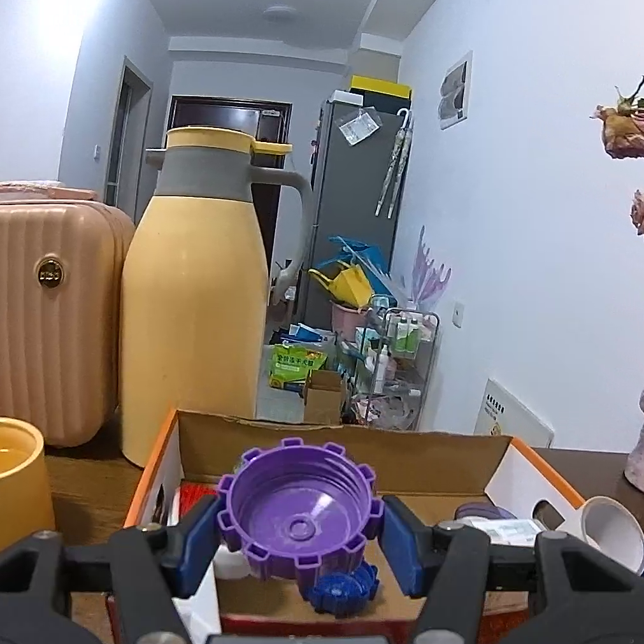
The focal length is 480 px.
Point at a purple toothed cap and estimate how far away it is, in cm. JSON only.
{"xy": [298, 511], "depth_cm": 16.0}
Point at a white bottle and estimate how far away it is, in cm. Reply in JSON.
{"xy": [508, 527], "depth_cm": 29.5}
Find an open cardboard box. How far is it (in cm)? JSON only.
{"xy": [495, 457], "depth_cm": 44.7}
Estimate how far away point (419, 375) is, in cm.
207.6
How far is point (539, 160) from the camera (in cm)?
121.9
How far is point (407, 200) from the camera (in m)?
2.643
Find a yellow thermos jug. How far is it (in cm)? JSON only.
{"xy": [195, 320], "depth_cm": 39.2}
